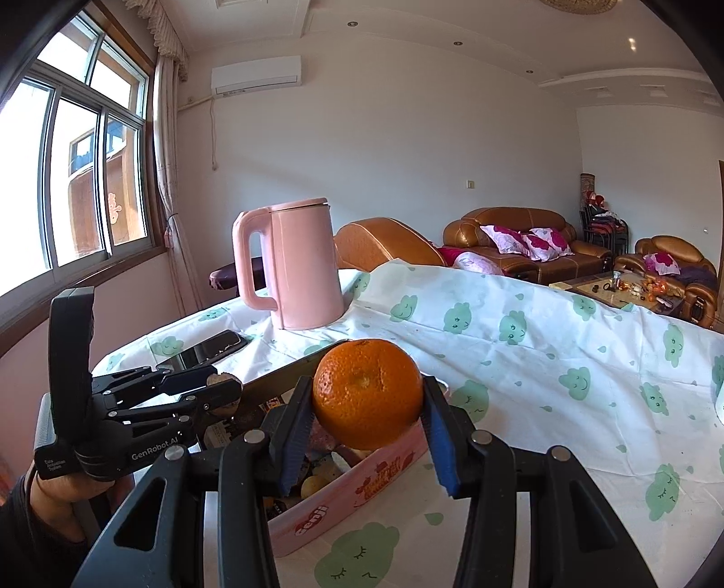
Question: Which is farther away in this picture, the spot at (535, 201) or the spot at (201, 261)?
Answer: The spot at (535, 201)

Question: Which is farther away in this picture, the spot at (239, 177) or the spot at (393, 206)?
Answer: The spot at (393, 206)

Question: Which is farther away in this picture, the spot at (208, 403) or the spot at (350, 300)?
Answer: The spot at (350, 300)

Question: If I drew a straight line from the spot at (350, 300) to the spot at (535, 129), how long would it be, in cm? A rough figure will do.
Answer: 390 cm

